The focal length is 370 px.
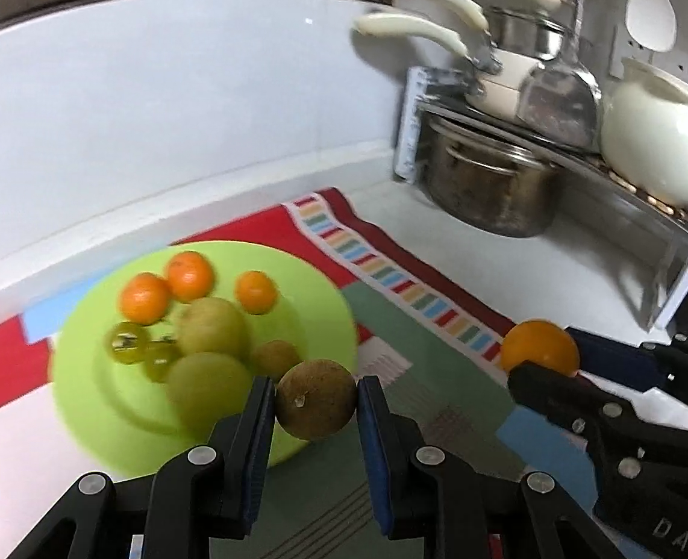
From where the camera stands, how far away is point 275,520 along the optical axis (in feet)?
0.54

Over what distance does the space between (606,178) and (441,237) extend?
0.20m

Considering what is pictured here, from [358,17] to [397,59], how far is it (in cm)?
9.2

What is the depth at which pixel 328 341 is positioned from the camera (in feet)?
0.82

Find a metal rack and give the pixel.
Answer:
(681, 221)

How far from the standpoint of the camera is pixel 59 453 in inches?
6.46

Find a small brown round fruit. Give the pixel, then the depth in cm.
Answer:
(317, 406), 11.2 cm

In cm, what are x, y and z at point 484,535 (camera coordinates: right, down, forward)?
(2.7, 4.6, 5.2)

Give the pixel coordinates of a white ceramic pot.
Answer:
(657,149)

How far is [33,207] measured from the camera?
221 millimetres

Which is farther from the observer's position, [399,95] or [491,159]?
[399,95]

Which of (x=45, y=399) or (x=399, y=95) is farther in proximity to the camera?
(x=399, y=95)

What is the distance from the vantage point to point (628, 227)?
446 mm

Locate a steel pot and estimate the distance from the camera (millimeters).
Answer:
(488, 185), 394 millimeters

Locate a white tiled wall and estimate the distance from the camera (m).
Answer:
(79, 137), 0.225 m

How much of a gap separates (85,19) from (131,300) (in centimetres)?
22.5

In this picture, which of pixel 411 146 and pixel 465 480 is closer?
pixel 465 480

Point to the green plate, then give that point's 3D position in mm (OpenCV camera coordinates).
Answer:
(91, 384), at (-167, 69, 197)

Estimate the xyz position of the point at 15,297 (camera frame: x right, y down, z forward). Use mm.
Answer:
(-280, 13, 225)

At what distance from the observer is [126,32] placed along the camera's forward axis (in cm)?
20.5

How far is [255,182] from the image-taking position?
370 millimetres

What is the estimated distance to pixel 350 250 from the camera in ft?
1.19

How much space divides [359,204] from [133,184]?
262mm
